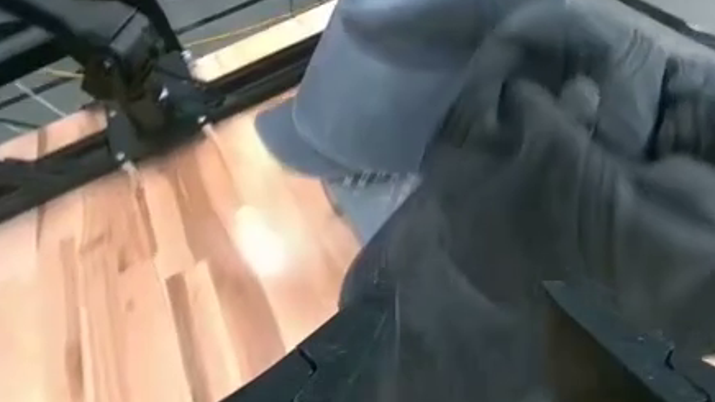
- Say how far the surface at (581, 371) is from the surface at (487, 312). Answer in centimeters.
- About 13.8cm.
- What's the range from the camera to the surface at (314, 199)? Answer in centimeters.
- It's roughly 58.6cm from the lens.
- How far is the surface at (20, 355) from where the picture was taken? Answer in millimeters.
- Somewhere near 551mm.
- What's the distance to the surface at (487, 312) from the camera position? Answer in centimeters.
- Roughly 21.3cm.
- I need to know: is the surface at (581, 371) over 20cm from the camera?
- No.
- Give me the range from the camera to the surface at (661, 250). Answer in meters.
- I'd estimate 0.168m.
